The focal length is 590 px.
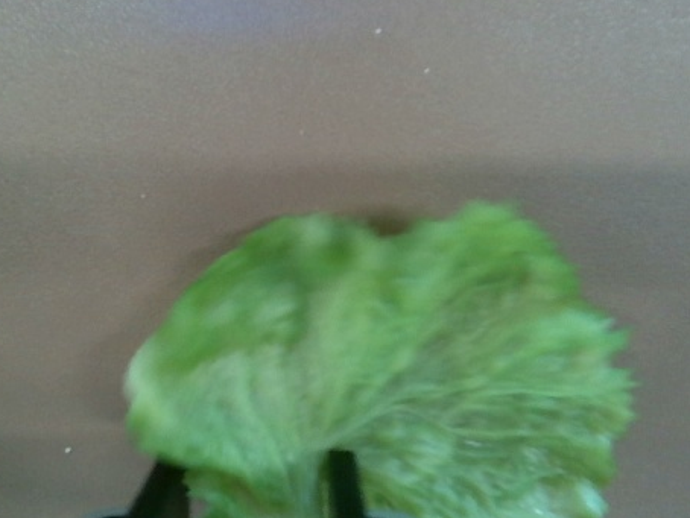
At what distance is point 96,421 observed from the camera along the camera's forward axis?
0.494ft

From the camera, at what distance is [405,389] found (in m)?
0.14

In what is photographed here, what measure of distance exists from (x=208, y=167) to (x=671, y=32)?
0.11m

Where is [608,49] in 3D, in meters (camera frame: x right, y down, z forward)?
(0.059, -0.047, 0.136)

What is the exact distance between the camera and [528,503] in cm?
14.9

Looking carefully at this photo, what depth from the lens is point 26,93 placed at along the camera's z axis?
12.8cm

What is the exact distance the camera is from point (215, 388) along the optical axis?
0.13 metres

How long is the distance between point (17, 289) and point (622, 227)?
149mm

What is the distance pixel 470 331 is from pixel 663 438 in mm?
71

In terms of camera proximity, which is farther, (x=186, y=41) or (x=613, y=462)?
(x=613, y=462)

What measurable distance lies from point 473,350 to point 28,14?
12.5 centimetres

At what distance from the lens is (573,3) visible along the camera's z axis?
133 mm

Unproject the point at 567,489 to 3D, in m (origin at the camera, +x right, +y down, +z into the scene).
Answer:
(0.056, 0.058, 0.150)

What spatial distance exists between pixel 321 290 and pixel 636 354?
0.09m

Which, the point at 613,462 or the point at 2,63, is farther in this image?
the point at 613,462

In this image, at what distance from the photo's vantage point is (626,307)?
154 mm

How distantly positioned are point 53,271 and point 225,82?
0.204 feet

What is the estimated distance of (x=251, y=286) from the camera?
13.3 cm

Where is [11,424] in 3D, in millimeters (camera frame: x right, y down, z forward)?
(-89, 44, 149)

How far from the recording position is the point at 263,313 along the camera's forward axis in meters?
0.13
